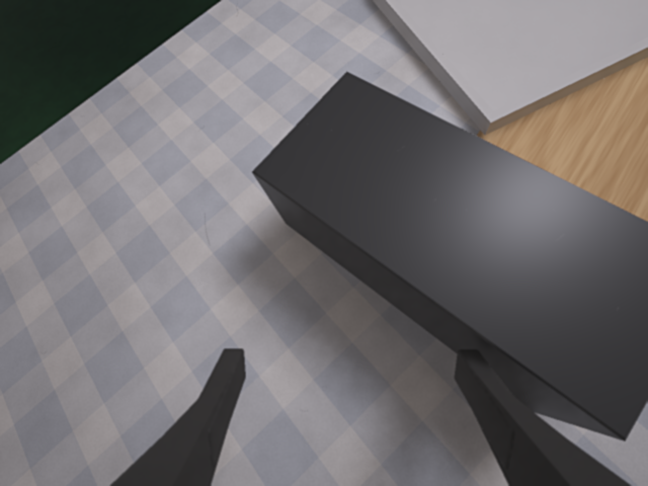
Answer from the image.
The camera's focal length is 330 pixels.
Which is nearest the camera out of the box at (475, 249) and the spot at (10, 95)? The box at (475, 249)
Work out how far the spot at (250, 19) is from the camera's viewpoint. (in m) Roughly 0.289m
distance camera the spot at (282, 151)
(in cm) Roughly 15.5cm
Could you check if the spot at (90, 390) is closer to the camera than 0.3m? Yes
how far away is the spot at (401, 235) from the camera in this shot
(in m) Roughly 0.132m
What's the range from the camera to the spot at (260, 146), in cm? Roughly 23.9cm
